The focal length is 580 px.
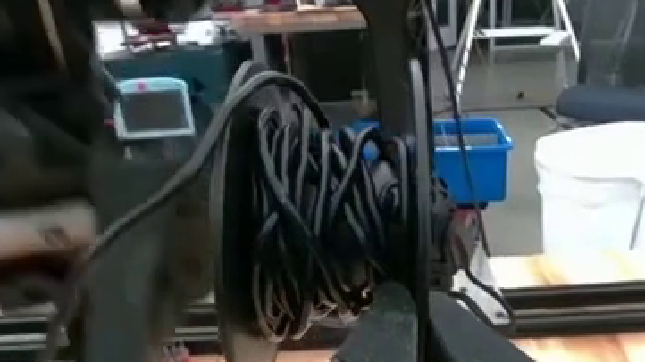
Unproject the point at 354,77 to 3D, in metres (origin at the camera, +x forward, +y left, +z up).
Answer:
(3.274, -0.188, 0.577)

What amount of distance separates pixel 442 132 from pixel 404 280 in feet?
6.948

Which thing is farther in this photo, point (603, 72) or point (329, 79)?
point (329, 79)

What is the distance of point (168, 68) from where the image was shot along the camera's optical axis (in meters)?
2.299

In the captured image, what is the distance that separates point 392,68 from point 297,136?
385mm

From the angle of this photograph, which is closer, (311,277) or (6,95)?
(311,277)

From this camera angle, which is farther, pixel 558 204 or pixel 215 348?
pixel 558 204

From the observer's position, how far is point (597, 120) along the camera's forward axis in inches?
94.81

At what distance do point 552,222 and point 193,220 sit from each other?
5.583ft

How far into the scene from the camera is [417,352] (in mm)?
78

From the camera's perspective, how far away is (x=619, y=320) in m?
0.566

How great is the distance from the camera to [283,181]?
119mm

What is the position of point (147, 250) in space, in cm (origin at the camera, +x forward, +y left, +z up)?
(14.3, 4.2, -1.7)

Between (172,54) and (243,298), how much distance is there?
7.483 ft

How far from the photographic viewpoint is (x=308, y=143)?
0.124 metres

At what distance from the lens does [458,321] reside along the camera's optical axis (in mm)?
85

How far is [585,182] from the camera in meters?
1.564

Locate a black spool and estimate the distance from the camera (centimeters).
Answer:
(308, 238), 11.5 centimeters
